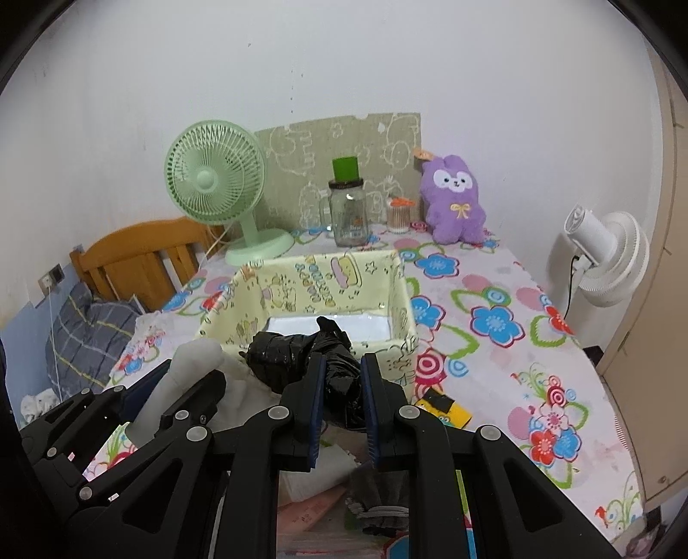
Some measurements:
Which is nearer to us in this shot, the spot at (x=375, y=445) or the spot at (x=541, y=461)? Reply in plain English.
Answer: The spot at (x=375, y=445), I think.
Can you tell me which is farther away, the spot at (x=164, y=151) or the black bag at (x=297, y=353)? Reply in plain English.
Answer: The spot at (x=164, y=151) is further.
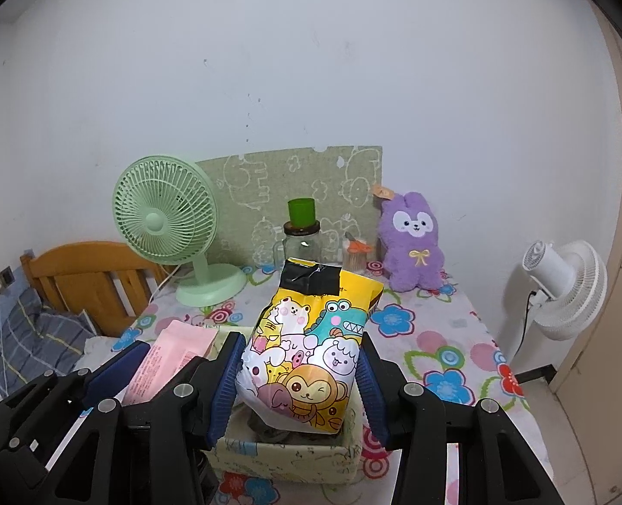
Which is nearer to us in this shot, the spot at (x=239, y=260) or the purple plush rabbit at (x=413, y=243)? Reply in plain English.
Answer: The purple plush rabbit at (x=413, y=243), I think.
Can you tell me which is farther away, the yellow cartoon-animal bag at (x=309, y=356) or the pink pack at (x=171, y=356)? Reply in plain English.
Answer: The pink pack is further.
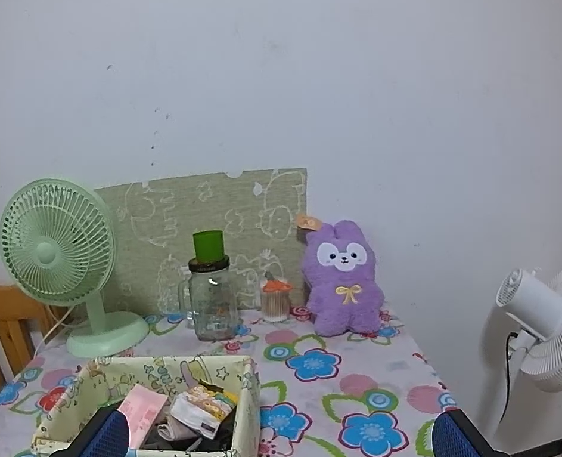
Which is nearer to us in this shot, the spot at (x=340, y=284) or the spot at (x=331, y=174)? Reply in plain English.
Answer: The spot at (x=340, y=284), I think.
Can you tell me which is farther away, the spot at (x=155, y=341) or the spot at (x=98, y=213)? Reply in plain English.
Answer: The spot at (x=155, y=341) is further.
